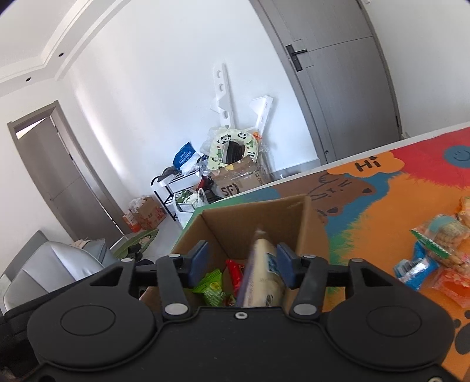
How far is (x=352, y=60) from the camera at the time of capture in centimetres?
132.7

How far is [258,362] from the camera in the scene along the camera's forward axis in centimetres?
3.8

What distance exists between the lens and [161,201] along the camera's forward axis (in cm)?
219.4

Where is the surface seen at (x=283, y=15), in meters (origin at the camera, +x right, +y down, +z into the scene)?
(0.325, -1.364, 1.242)

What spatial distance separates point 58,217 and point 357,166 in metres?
2.570

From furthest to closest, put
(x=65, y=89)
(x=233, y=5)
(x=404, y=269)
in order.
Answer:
(x=65, y=89), (x=233, y=5), (x=404, y=269)

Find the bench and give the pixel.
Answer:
[382, 212]

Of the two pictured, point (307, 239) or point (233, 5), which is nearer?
point (307, 239)

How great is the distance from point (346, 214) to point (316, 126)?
1563 millimetres

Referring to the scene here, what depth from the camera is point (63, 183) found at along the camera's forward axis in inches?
77.41

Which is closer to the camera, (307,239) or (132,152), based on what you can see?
(307,239)

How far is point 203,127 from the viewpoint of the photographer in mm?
1871

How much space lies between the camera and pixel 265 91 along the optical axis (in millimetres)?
1610

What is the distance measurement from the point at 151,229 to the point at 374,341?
2586mm

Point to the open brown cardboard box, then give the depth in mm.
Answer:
(258, 223), 268 mm

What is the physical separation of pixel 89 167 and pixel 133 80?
3.811 feet

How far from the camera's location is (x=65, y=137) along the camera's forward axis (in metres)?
1.905

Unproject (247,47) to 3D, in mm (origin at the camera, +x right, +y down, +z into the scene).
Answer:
(43, -1140, 1440)

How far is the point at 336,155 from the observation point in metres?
1.785
